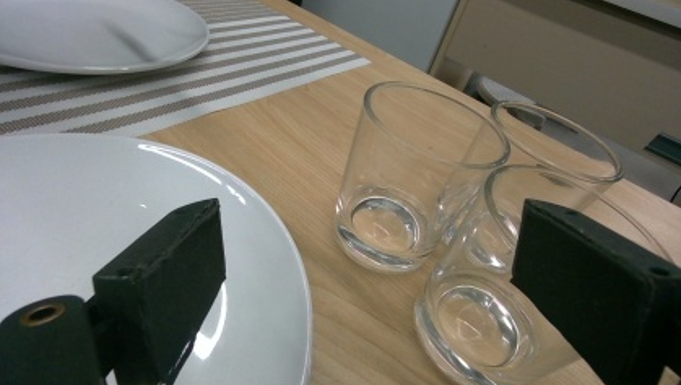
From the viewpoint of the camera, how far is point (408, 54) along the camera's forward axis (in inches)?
59.48

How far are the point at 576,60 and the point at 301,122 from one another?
127.5 centimetres

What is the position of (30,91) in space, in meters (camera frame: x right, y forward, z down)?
(-0.211, 0.238, -0.069)

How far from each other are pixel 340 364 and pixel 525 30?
1.417 m

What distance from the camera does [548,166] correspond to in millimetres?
163

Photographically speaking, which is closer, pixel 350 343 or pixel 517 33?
pixel 350 343

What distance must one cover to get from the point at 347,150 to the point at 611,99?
4.236 ft

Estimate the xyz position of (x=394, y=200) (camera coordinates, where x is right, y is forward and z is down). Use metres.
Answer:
(0.026, 0.169, 0.004)

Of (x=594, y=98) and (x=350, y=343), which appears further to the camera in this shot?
(x=594, y=98)

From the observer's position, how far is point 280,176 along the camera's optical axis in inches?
9.45

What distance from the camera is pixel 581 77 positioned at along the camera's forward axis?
119.6 cm

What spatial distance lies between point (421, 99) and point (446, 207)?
6.8 centimetres

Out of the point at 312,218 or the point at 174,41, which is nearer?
the point at 312,218

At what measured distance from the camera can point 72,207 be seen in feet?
0.567

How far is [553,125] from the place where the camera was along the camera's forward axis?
0.217m

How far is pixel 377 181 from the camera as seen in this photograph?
6.63 inches

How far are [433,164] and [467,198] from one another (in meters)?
0.026

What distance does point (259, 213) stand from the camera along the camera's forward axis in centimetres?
18.1

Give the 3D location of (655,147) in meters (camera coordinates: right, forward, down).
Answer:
(1.028, 1.148, -0.148)

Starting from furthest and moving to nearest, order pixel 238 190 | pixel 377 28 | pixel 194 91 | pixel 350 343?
pixel 377 28, pixel 194 91, pixel 238 190, pixel 350 343

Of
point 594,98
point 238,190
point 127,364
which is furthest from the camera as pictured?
point 594,98

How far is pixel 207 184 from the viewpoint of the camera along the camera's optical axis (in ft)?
0.627

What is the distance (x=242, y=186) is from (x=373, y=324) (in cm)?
9.8
